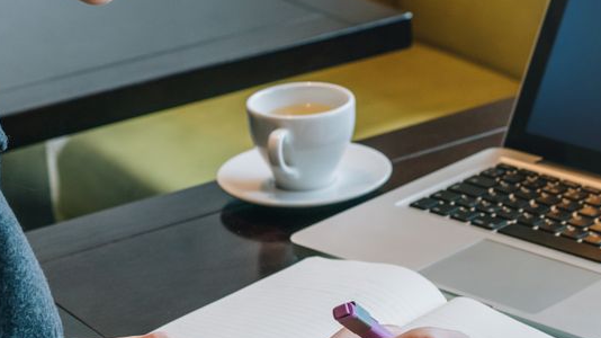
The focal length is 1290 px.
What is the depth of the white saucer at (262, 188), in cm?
116.6
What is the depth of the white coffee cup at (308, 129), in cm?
112.2
